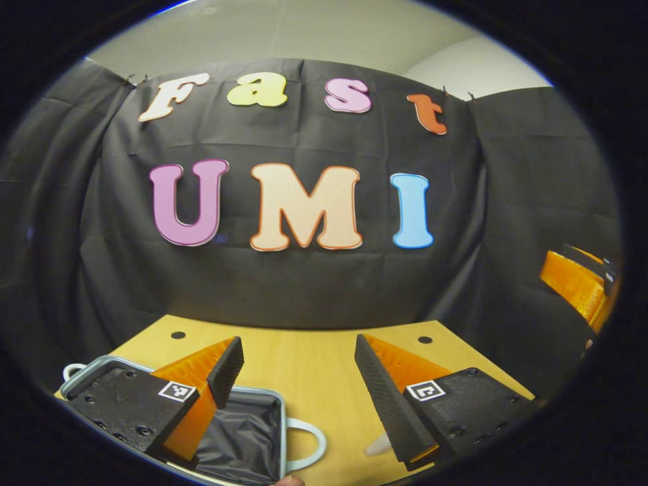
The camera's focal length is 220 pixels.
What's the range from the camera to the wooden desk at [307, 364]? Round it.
48 cm
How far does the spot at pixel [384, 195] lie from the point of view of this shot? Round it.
68 cm
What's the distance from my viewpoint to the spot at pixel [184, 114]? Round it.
54 cm
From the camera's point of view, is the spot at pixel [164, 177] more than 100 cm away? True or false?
False
